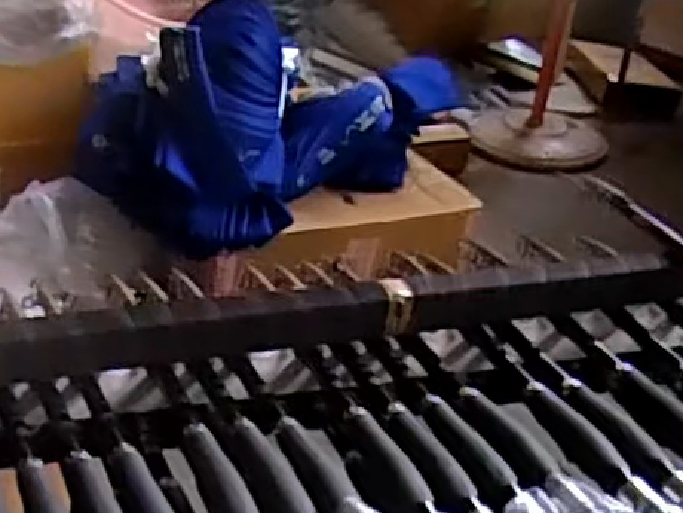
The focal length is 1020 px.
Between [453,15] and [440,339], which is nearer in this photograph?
[440,339]

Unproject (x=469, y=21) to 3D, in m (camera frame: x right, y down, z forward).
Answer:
(0.349, -0.639, 2.786)

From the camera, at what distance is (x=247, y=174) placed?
1.498 meters

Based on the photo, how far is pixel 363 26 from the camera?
2.782 meters

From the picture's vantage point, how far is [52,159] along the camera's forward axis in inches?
69.71

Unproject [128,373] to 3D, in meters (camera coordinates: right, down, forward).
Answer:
(-0.153, 0.084, 0.723)

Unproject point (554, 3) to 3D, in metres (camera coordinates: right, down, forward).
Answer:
(0.549, -0.652, 2.657)

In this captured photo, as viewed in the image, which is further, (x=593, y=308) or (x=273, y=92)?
(x=273, y=92)

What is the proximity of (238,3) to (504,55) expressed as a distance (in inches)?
53.10

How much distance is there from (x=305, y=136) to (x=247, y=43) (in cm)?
17.1

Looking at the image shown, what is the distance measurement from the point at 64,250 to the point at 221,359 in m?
0.843

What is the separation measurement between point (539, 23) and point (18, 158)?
60.08 inches

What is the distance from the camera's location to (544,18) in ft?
8.861

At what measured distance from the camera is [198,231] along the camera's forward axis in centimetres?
150.5

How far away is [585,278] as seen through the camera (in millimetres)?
822

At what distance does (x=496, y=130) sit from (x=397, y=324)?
6.371ft

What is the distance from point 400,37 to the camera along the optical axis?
285.7 centimetres

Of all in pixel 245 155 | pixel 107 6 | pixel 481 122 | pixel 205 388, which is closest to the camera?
pixel 205 388

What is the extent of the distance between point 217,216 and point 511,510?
95.5 centimetres

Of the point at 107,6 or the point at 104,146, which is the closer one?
the point at 104,146

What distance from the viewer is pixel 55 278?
153.4cm

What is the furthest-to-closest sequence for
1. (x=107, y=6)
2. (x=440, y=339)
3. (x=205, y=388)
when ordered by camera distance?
1. (x=107, y=6)
2. (x=440, y=339)
3. (x=205, y=388)

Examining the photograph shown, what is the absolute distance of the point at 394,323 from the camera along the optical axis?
0.777 meters
